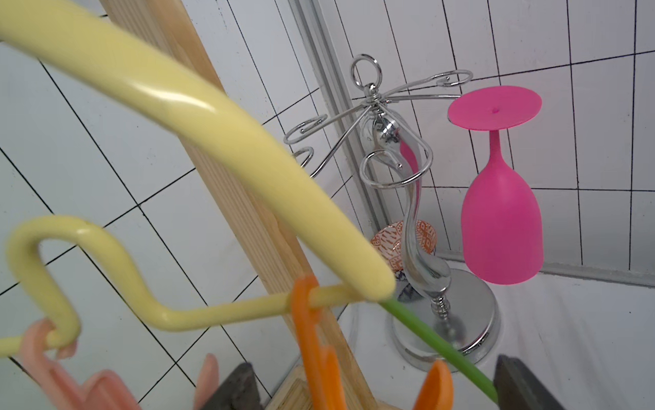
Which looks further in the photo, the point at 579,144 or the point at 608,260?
the point at 608,260

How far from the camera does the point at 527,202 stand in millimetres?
298

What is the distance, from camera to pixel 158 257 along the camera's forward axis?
1.307ft

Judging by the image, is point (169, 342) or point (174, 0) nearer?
point (174, 0)

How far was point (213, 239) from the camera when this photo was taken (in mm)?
444

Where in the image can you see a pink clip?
(95, 396)

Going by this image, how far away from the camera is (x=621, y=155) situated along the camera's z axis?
0.37 meters

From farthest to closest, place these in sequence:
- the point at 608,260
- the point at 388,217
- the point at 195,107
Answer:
the point at 388,217
the point at 608,260
the point at 195,107

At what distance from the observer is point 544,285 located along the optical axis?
432 mm

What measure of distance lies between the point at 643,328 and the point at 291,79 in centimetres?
52.0

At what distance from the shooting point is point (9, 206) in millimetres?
312

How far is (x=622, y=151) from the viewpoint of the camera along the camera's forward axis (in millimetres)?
367

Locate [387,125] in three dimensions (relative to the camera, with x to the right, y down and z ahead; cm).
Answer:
(6.1, -7.3, 33.0)

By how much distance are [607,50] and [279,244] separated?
1.248ft

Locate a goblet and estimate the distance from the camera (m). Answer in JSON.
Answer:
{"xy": [500, 220], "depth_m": 0.305}

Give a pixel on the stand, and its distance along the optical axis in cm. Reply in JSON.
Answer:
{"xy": [426, 274], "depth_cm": 40.8}

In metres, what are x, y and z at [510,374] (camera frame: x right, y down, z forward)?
(0.045, 0.039, 0.083)

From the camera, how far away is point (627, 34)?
1.002 ft

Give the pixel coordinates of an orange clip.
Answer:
[325, 380]

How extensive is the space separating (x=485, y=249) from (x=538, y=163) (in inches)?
7.69

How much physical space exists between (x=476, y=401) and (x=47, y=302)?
1.244ft
